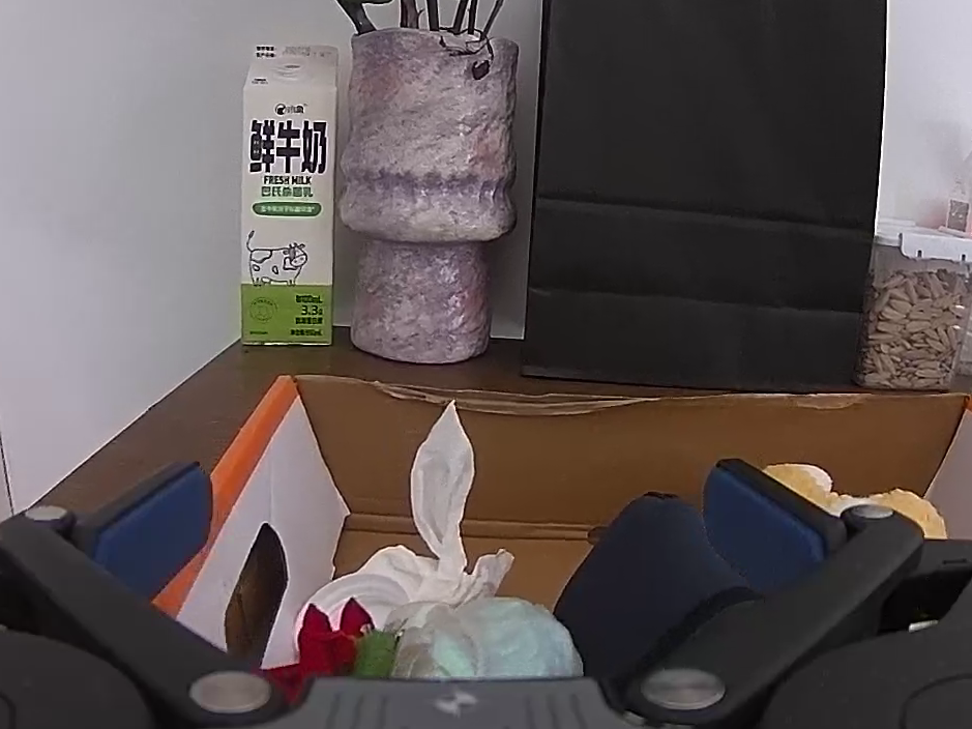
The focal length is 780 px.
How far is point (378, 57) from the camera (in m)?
0.527
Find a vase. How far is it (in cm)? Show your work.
Position in the image: (428, 164)
Edge pixels: (341, 194), (511, 198)
Apparent span = sqrt((511 - 341)^2 + (198 - 194)^2) = 170 px
Actual span ≈ 12.3 cm
Distance from the camera = focal length * actual span / apparent span = 780 * 12.3 / 170 = 56.4 cm
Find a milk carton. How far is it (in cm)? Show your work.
Position in the image: (290, 98)
Edge pixels: (285, 343), (291, 46)
Apparent span = sqrt((291 - 285)^2 + (343 - 46)^2) = 297 px
Actual span ≈ 23.2 cm
Distance from the camera = focal length * actual span / apparent span = 780 * 23.2 / 297 = 60.9 cm
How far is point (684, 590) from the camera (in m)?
0.190
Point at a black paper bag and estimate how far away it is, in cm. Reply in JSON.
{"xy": [710, 85], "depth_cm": 51.6}
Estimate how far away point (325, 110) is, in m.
0.565
